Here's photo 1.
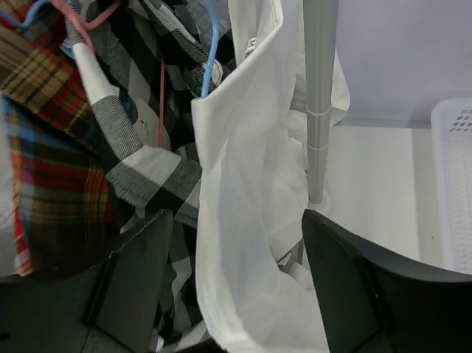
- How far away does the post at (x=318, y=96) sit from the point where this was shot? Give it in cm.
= 22
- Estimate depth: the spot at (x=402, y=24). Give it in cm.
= 38
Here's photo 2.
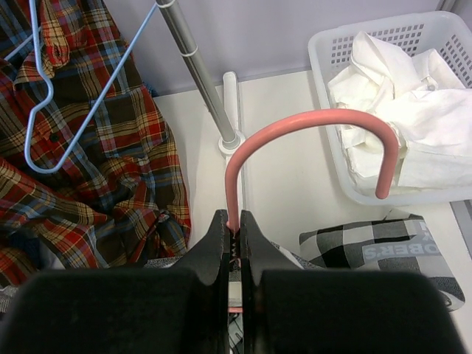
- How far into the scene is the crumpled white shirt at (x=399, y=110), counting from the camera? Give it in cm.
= 45
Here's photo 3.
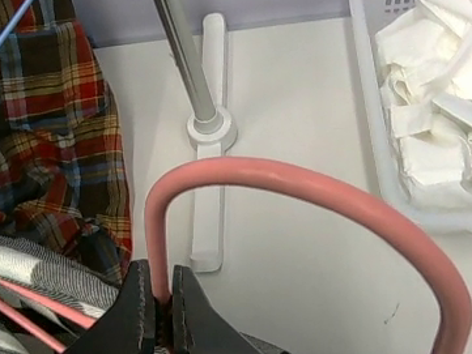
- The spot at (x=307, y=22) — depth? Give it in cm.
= 72
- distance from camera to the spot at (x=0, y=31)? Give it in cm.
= 48
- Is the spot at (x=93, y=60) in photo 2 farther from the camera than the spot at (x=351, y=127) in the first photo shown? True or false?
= false
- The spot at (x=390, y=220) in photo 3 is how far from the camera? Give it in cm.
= 10
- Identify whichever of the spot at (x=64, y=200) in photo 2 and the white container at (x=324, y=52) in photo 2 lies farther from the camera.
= white container at (x=324, y=52) in photo 2
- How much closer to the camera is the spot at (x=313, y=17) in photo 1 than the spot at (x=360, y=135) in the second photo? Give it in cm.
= 29
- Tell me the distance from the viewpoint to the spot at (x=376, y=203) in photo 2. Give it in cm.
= 39
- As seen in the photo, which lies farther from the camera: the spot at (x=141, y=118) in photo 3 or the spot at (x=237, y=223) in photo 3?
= spot at (x=141, y=118) in photo 3
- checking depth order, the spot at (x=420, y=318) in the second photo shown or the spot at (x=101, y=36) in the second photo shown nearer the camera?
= spot at (x=420, y=318) in the second photo shown
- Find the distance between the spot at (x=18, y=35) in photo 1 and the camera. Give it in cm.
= 19
